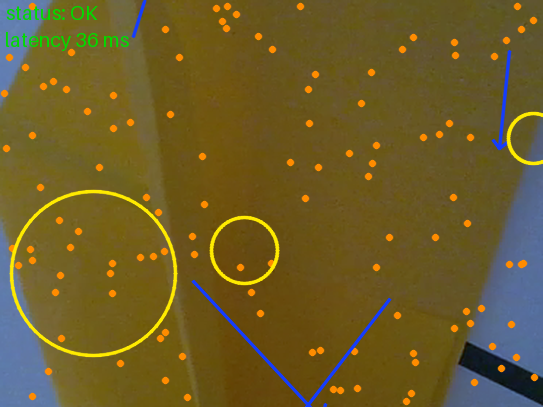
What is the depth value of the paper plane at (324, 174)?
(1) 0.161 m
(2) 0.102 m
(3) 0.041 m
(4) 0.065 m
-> (2)
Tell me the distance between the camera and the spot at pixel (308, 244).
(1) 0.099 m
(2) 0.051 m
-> (1)
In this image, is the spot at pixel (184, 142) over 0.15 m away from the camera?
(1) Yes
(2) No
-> (2)
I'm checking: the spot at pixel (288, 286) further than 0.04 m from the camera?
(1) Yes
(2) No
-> (1)
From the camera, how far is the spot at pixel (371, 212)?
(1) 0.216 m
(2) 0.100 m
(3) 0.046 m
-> (2)
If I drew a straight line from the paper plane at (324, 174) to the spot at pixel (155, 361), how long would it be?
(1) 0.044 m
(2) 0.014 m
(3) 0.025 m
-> (1)
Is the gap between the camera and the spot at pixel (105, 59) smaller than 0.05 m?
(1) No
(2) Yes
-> (1)
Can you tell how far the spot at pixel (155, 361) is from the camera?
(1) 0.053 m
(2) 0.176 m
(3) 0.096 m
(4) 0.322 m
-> (3)
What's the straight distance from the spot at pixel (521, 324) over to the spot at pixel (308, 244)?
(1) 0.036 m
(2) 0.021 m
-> (1)
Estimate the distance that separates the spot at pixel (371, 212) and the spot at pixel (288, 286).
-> 0.019 m
